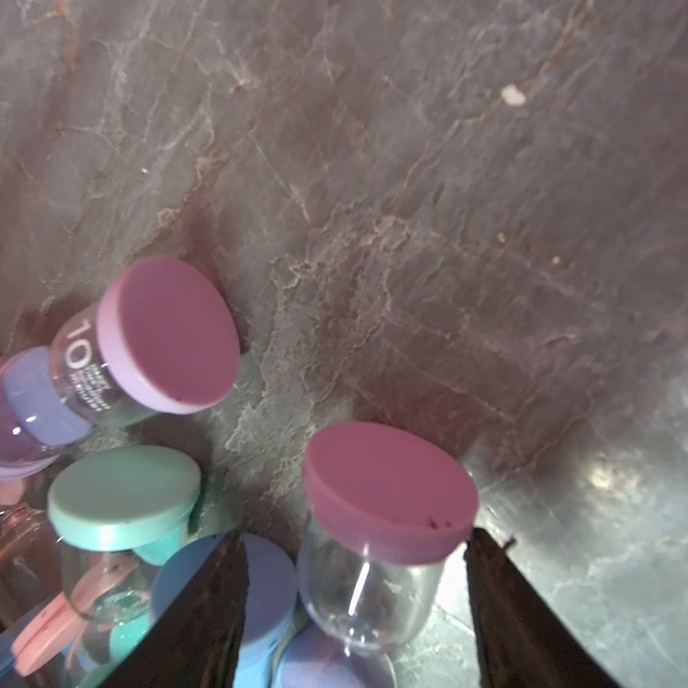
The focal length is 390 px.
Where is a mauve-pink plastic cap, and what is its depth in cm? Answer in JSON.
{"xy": [168, 340], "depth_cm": 10.6}
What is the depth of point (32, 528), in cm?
14.9
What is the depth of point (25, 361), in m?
0.134
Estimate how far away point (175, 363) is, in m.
0.105
